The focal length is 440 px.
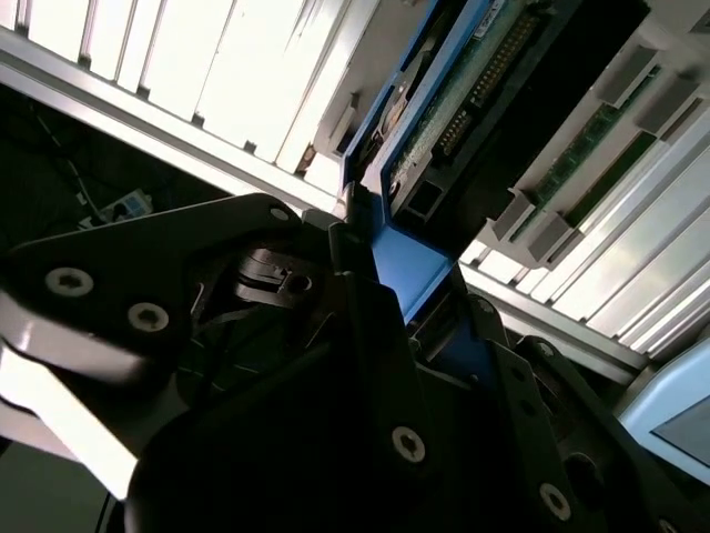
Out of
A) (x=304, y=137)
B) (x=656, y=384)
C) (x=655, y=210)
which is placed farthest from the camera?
(x=656, y=384)

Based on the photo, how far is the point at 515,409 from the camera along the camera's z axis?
0.08 meters

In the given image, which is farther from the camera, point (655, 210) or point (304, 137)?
point (655, 210)

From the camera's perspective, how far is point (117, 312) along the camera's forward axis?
0.07 meters

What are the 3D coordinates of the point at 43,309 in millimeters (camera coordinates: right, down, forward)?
(-44, 6, 62)

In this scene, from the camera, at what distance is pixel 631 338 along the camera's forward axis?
1.301ft

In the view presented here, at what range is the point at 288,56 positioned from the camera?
285mm

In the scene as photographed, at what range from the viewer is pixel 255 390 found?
71 mm

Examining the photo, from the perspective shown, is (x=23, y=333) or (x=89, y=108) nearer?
(x=23, y=333)

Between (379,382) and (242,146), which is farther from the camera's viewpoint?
(242,146)

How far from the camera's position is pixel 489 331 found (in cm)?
11.6

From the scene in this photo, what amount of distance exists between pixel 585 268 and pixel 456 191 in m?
0.29

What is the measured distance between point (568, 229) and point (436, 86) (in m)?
0.21

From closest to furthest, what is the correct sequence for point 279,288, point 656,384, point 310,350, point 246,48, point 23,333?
point 23,333
point 310,350
point 279,288
point 246,48
point 656,384

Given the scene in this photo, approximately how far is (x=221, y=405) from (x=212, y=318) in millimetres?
35

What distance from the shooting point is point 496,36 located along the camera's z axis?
0.385 ft

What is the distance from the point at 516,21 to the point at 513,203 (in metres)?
0.22

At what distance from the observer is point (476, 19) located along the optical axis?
0.435 feet

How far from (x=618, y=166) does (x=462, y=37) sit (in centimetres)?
22.3

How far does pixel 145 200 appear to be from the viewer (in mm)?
1232

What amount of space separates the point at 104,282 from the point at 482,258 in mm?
324

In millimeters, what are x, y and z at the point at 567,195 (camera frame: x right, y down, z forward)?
(156, -50, 319)

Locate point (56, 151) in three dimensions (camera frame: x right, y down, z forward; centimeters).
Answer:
(-79.9, -30.3, 116.6)
